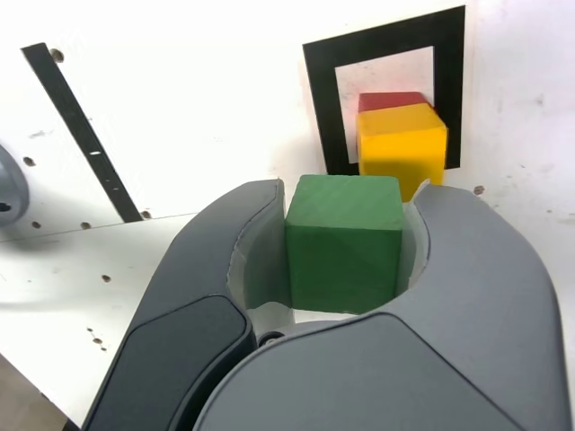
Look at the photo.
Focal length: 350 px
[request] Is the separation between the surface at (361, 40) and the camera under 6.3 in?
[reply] no
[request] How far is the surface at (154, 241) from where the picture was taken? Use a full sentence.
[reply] Seen from the camera, the surface at (154, 241) lies at a depth of 12.9 in.
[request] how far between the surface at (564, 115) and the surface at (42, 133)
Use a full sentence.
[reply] Measured in 3D, the distance from the surface at (564, 115) to the surface at (42, 133) is 15.0 in.
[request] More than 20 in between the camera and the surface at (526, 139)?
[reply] no
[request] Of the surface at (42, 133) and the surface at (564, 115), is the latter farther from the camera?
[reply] no
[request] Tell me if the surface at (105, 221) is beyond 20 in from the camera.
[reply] no
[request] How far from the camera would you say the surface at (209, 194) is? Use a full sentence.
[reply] The scene depth at the surface at (209, 194) is 11.5 in.
